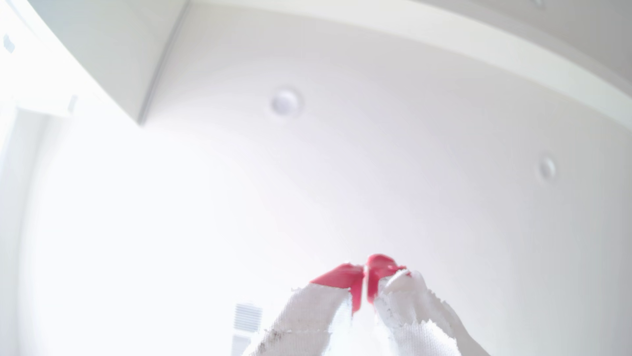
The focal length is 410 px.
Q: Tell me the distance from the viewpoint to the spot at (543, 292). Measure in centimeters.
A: 93.3
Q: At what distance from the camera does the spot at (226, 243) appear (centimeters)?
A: 91.4
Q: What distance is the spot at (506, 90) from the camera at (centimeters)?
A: 100.9
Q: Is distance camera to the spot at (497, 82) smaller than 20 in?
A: no
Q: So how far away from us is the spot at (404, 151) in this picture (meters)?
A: 0.966
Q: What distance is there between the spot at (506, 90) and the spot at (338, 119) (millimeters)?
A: 483
